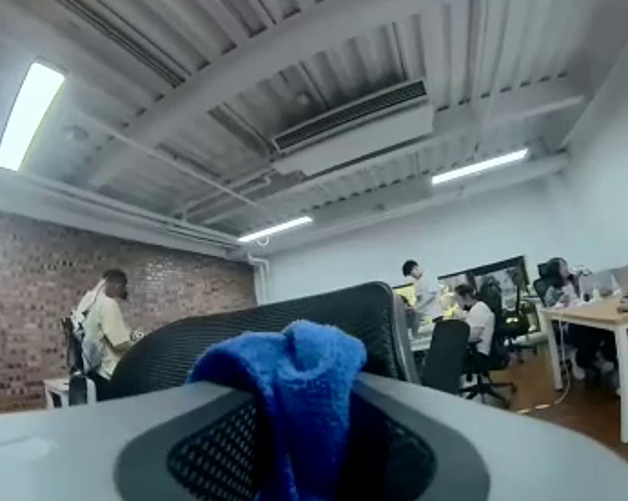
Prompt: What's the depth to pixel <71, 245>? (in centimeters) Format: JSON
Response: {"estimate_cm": 246.6}

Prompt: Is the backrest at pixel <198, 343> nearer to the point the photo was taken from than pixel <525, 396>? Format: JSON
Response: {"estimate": true}

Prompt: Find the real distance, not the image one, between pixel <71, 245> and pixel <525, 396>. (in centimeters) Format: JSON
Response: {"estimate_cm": 481.3}

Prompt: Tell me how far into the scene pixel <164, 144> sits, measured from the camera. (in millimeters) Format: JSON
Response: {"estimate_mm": 2501}

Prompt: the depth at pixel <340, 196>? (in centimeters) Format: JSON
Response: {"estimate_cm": 450.9}

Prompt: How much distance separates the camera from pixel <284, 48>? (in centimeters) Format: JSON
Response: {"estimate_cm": 151.0}

